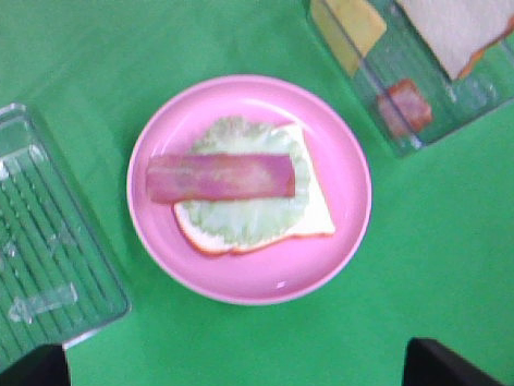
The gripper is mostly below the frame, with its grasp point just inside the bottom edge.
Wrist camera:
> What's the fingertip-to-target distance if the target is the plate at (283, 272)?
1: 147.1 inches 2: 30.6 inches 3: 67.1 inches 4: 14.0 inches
4
